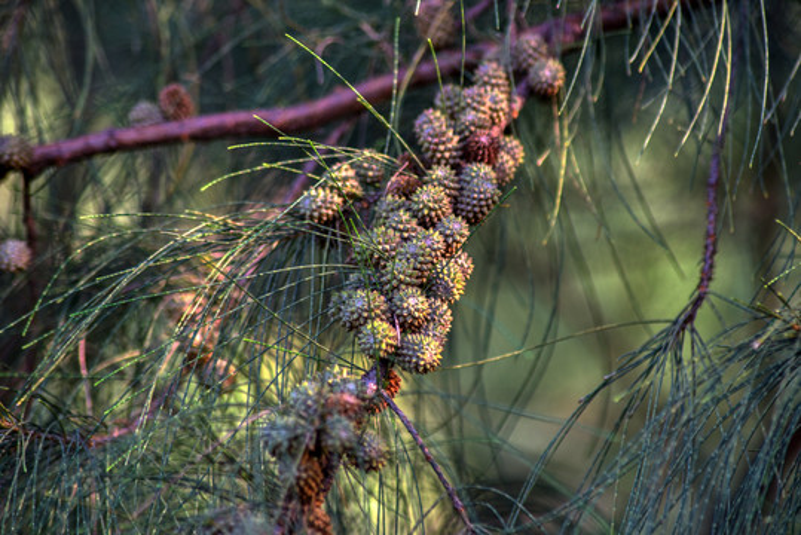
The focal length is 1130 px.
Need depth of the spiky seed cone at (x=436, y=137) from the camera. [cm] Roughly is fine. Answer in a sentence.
In camera coordinates, the spiky seed cone at (x=436, y=137) has a depth of 37cm.

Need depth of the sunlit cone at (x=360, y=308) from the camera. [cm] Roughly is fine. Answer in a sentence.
In camera coordinates, the sunlit cone at (x=360, y=308) has a depth of 33cm.

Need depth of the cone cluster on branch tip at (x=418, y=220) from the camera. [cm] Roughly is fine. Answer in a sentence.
In camera coordinates, the cone cluster on branch tip at (x=418, y=220) has a depth of 35cm.

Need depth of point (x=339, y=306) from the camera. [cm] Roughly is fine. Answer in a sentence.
In camera coordinates, point (x=339, y=306) has a depth of 33cm.

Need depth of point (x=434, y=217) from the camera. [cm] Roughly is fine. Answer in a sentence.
In camera coordinates, point (x=434, y=217) has a depth of 35cm.

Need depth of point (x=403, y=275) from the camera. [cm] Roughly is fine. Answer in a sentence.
In camera coordinates, point (x=403, y=275) has a depth of 33cm.

